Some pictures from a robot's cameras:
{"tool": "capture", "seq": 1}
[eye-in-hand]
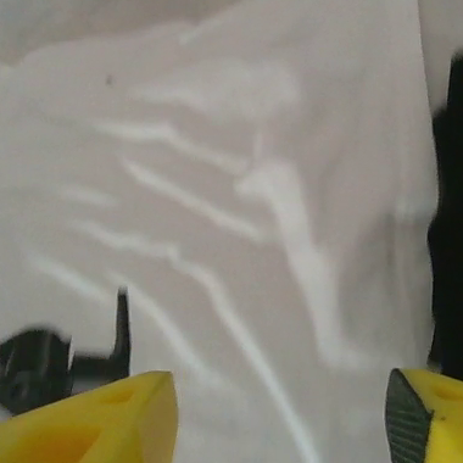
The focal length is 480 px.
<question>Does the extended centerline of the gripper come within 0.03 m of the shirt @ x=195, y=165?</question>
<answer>no</answer>
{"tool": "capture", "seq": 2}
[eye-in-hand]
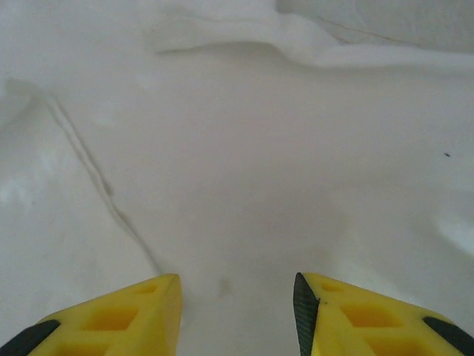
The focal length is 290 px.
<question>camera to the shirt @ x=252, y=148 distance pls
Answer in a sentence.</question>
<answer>From where the picture was taken, the shirt @ x=252, y=148 is about 0.140 m away.</answer>
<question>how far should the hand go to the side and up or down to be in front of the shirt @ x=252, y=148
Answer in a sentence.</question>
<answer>Aligning the claw with the shirt @ x=252, y=148 in the gripper frame takes 0.007 m right and 0.024 m up.</answer>
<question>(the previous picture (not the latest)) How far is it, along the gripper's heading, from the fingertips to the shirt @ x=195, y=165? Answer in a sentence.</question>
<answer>Ignoring sideways offset, the shirt @ x=195, y=165 is ahead of the fingertips along the tool axis by 0.230 m.</answer>
